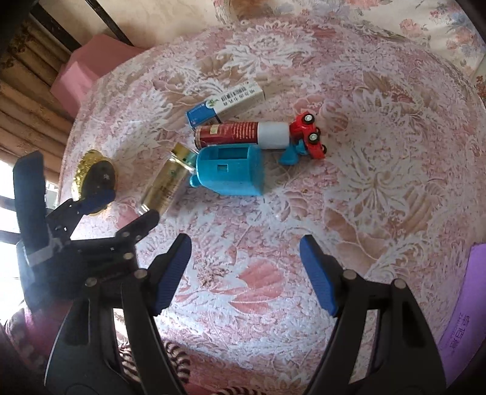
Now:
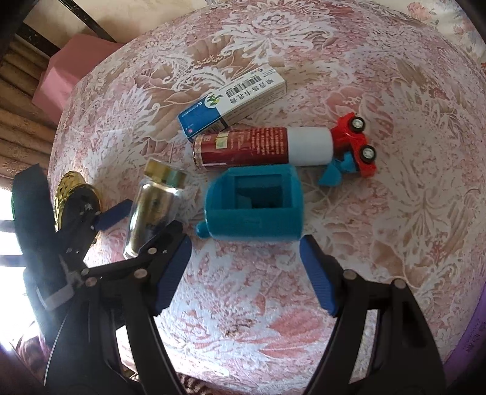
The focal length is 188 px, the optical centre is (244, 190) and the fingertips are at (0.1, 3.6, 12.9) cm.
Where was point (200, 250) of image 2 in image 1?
[191, 210]
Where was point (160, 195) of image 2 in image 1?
[178, 168]
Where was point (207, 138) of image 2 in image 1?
[204, 127]
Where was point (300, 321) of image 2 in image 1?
[264, 272]
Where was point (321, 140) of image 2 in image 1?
[281, 130]
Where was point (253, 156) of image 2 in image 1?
[233, 140]
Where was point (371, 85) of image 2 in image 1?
[333, 93]
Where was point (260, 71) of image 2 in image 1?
[246, 84]
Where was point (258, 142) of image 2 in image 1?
[238, 130]
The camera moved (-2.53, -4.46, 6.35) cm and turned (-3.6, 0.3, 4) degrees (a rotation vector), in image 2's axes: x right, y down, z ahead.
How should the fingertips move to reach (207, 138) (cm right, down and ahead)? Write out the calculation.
Match in image 1: (204, 127)
Lens distortion: too large to triangulate
Estimated depth ≈ 15.3 cm
Right of the camera ≈ -3.2 cm
Down from the camera ≈ -4.5 cm
Offset = (right, down, depth) - fingertips = (-3.2, -4.5, 15.3) - (0.1, 3.6, 12.9) = (-3.3, -8.1, 2.4) cm
If I closed now, would that point be between the fingertips? no
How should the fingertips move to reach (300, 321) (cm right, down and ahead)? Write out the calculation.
Match in image 1: (264, 272)
Lens distortion: too large to triangulate
Estimated depth ≈ 14.0 cm
Right of the camera ≈ 5.3 cm
Down from the camera ≈ 12.4 cm
Offset = (right, down, depth) - fingertips = (5.3, 12.4, 14.0) - (0.1, 3.6, 12.9) = (5.2, 8.8, 1.1) cm
If I closed now, would that point be between the fingertips? no
